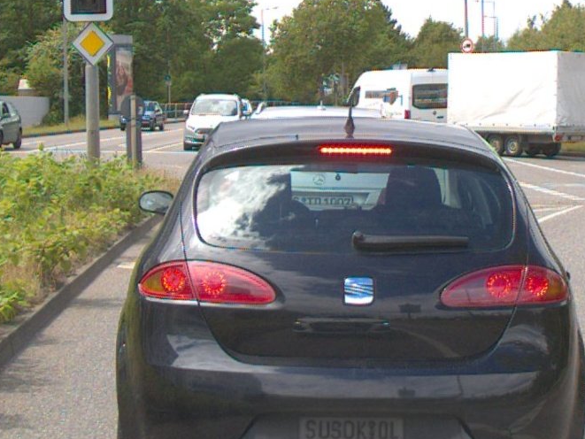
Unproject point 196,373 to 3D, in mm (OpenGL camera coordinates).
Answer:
(-322, -484, -4821)

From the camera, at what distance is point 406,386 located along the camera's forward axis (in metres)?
4.73

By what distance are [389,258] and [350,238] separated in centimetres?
55

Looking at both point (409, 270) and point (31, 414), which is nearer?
point (409, 270)

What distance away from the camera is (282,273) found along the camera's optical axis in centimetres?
495

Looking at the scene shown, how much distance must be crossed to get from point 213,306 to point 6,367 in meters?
3.55

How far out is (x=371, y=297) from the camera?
4.79 metres

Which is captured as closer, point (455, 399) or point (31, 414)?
point (455, 399)

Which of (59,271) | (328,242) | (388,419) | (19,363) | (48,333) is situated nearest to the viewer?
(388,419)

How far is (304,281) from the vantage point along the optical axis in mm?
4823

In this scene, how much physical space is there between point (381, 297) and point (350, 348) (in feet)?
0.65

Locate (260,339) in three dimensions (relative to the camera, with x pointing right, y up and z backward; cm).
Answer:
(-11, -38, -485)

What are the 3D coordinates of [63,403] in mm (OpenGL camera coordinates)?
(-1179, -895, -7447)

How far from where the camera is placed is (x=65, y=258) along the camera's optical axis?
10959 millimetres

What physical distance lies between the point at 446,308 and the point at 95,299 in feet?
22.2

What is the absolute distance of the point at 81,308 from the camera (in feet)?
34.9

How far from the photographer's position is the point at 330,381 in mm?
4716

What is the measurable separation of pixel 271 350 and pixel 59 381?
3448 millimetres

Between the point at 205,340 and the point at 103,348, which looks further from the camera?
the point at 103,348

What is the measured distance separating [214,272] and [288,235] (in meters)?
0.53

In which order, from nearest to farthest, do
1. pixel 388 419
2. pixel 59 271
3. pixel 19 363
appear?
pixel 388 419
pixel 19 363
pixel 59 271

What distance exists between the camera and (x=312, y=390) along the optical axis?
4772mm

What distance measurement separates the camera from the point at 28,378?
8034mm
